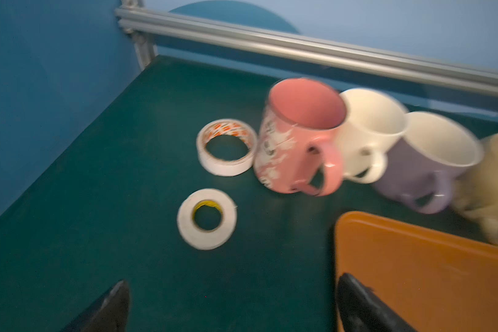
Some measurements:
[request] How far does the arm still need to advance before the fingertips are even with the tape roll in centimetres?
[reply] 13
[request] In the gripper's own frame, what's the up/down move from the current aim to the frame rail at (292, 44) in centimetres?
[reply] up: 10
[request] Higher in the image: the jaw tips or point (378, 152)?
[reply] point (378, 152)
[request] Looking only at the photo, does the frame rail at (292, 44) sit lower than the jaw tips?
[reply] no
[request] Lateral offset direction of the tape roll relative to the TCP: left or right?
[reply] left
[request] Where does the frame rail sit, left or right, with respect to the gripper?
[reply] right
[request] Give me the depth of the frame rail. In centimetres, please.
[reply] 39
